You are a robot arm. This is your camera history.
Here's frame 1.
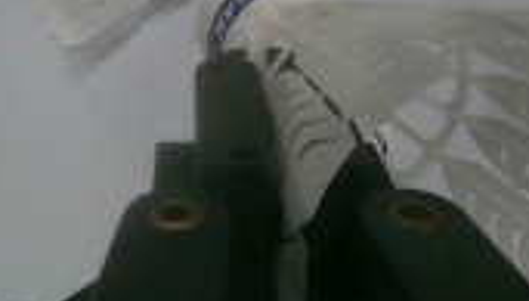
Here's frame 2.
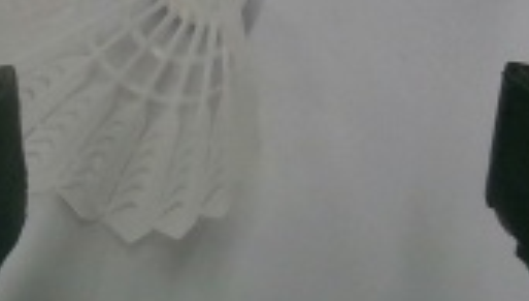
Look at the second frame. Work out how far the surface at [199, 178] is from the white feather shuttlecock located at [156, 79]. distance from the surface at [199, 178] to the white feather shuttlecock located at [156, 79] is roughly 3cm
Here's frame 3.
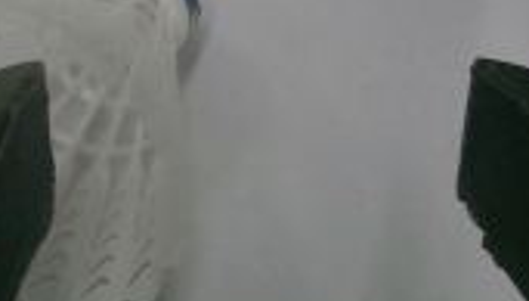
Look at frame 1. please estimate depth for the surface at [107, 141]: From the look of it, the surface at [107, 141] is 31cm from the camera.
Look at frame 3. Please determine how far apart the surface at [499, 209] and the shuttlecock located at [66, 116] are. The direct distance between the surface at [499, 209] and the shuttlecock located at [66, 116] works out to 8cm.
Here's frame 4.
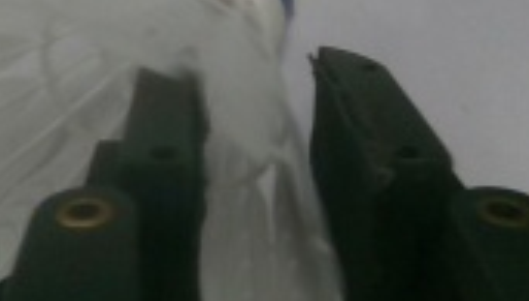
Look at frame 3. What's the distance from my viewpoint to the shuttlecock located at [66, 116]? Measured from the camera, the shuttlecock located at [66, 116] is 13cm away.
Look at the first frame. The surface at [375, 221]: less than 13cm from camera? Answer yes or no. yes
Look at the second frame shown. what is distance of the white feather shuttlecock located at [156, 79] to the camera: Along the camera's viewing axis, the white feather shuttlecock located at [156, 79] is 16cm out.
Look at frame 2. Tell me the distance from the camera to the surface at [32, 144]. In camera coordinates, the surface at [32, 144] has a depth of 15cm.
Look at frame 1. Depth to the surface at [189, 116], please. The scene depth at the surface at [189, 116] is 33cm.
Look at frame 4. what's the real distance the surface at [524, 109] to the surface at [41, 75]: The actual distance between the surface at [524, 109] and the surface at [41, 75] is close to 11cm.
